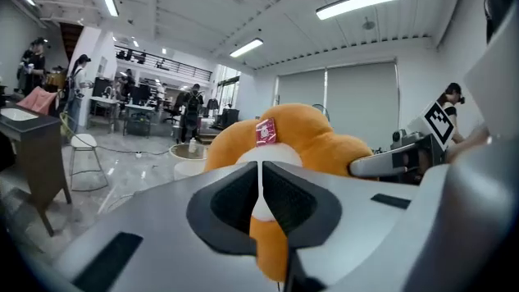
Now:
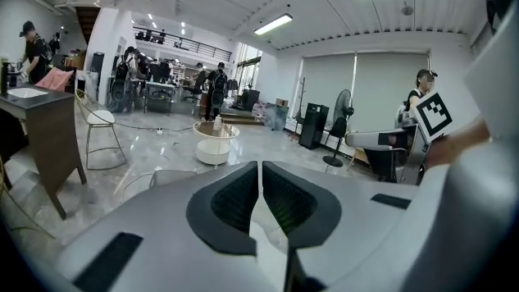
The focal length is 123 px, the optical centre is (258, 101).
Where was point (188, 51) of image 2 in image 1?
[169, 71]
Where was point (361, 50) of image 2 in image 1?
[330, 65]
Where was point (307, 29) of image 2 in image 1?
[279, 49]
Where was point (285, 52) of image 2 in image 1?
[262, 72]
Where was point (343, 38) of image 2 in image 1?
[313, 55]
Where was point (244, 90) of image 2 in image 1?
[224, 110]
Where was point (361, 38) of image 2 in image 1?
[330, 55]
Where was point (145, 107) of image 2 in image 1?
[124, 130]
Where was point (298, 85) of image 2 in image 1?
[275, 103]
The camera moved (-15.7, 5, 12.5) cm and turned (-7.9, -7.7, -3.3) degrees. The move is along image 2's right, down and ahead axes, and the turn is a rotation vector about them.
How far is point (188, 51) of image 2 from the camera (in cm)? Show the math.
Same point in image 1: (169, 71)
Lens distortion: too large to triangulate
Depth by eye ≈ 505.7 cm
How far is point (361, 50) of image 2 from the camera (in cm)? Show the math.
Same point in image 1: (330, 65)
Lens distortion: too large to triangulate
Depth by eye ≈ 225.4 cm
